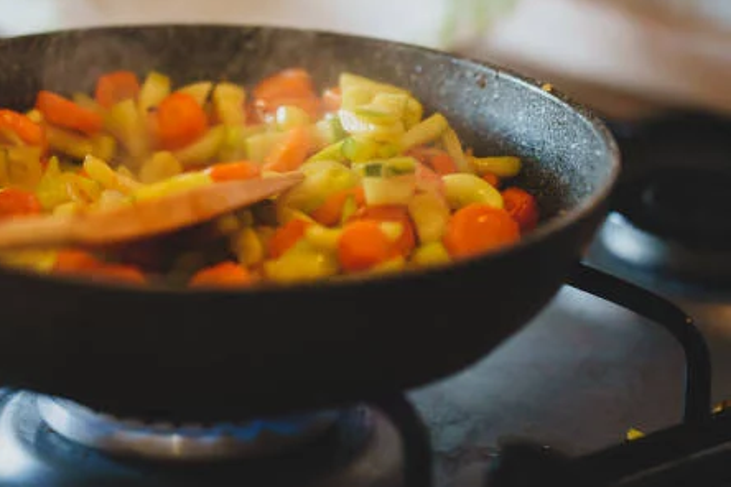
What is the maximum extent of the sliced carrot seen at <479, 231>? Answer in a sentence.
Based on the photo, the length of the sliced carrot seen at <479, 231> is estimated at 2.4 cm.
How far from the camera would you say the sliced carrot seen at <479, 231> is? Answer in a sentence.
Relative to the camera, the sliced carrot seen at <479, 231> sits at a depth of 61.0 cm.
